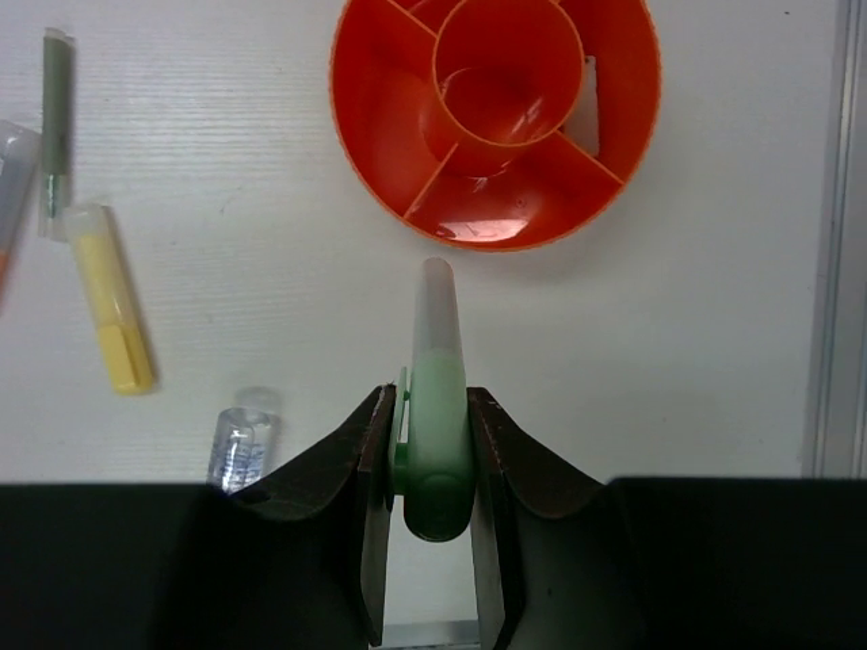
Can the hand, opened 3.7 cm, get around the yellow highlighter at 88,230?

yep

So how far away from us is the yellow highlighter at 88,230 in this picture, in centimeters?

31.4

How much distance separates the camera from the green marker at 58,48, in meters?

0.301

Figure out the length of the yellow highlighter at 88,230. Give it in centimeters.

11.6

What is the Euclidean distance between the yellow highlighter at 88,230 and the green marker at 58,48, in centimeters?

10.3

